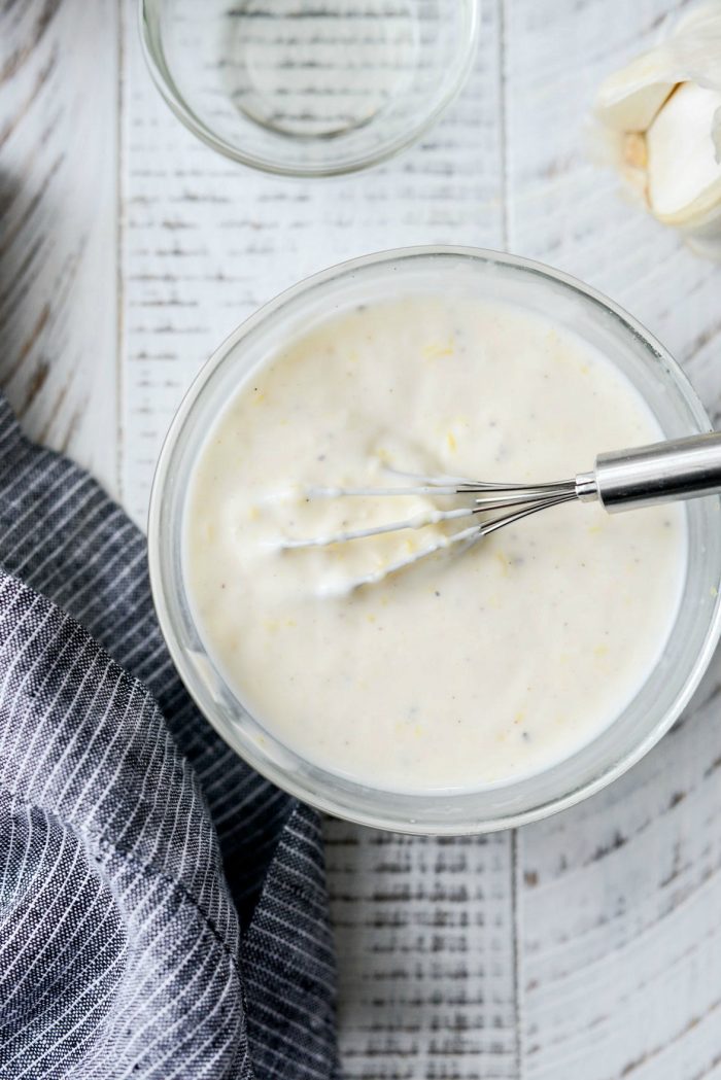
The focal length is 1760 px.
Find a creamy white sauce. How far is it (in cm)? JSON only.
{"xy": [448, 612], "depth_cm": 38.8}
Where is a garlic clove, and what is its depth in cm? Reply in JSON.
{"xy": [634, 93], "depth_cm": 40.7}
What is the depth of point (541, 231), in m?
0.43
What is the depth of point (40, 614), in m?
0.39
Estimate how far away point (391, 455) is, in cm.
38.8
